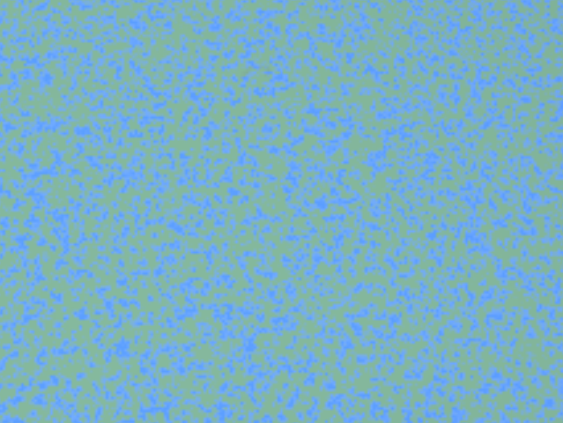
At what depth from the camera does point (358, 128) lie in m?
0.151

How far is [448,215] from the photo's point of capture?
0.144 meters

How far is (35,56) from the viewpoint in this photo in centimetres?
15.8

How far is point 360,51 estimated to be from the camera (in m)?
0.158

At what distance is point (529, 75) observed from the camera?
15.5 cm

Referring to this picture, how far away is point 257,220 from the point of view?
5.69 inches

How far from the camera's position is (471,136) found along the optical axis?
5.92 inches

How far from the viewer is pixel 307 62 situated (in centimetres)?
15.7
